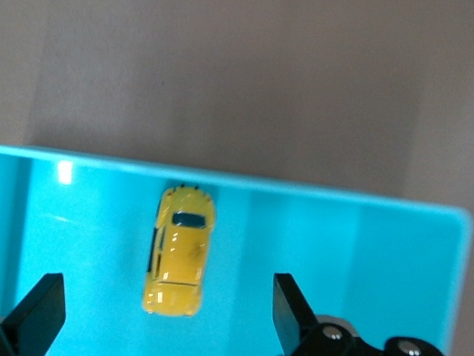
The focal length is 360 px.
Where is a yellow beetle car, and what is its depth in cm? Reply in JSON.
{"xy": [185, 215], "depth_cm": 25.5}
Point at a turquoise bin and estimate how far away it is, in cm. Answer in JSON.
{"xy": [17, 214], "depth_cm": 27.8}
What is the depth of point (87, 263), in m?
0.291
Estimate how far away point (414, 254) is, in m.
0.261
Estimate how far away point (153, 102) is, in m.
0.291
